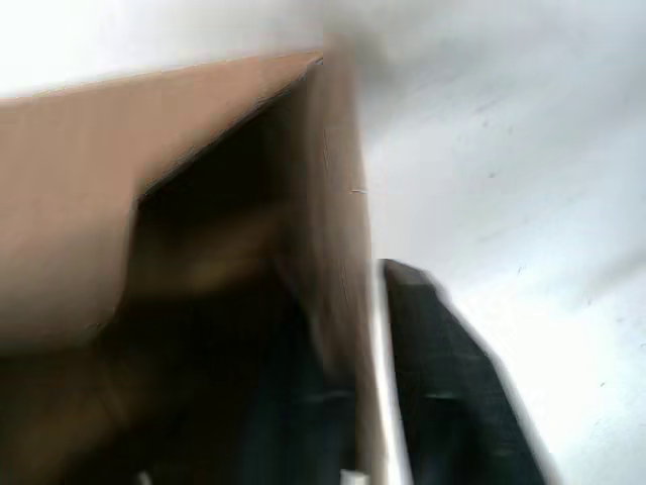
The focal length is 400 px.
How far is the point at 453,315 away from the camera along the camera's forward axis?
2.93 inches

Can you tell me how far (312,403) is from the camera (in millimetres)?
62

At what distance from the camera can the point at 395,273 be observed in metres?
0.08

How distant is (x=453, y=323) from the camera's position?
0.07 meters

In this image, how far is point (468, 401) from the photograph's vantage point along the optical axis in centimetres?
6.0

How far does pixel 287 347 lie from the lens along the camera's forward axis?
0.07 m

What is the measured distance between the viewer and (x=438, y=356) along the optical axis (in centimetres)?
6.6

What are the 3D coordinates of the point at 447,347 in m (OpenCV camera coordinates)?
(0.021, 0.018, 0.067)

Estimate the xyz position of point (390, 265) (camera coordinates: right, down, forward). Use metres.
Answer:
(0.015, 0.005, 0.088)

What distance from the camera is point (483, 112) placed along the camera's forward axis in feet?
0.42

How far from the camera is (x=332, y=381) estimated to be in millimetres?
65

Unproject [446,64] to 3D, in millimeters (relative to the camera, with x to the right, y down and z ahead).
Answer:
(40, -56, 124)
